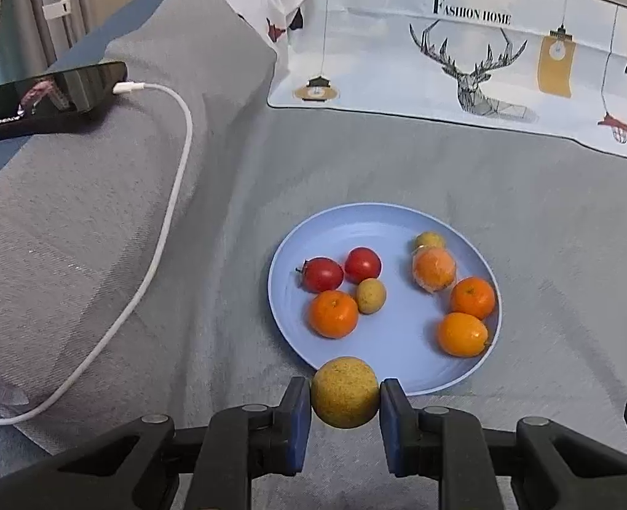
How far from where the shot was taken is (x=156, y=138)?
308 mm

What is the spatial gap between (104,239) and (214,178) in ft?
0.552

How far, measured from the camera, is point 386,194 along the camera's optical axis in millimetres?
485

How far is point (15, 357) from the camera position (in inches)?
7.32

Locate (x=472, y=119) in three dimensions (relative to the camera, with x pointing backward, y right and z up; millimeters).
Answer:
(-593, 219, 192)

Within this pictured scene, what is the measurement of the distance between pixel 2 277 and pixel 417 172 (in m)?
0.435

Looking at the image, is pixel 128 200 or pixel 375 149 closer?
pixel 128 200

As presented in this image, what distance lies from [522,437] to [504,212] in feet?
1.429

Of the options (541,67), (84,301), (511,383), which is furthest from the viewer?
(541,67)

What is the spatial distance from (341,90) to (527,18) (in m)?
0.329

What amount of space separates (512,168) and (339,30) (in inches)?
13.58

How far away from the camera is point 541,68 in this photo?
0.644 metres

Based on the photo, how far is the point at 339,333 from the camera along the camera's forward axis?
0.350m

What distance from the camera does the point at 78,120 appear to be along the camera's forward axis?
26.8 centimetres

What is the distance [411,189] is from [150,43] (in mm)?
310

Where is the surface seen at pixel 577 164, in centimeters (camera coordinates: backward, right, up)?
(-54.3, 35.8, 12.9)

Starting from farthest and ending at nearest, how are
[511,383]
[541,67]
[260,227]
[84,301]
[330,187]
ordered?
[541,67]
[330,187]
[260,227]
[511,383]
[84,301]

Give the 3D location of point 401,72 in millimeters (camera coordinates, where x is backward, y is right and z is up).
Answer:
(-656, 130, 281)

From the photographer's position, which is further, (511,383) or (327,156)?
(327,156)

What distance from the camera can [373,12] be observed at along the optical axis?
632 mm

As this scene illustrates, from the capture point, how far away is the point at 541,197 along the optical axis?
49.6 cm

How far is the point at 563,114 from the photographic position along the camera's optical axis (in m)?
0.617

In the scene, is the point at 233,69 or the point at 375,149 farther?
the point at 375,149
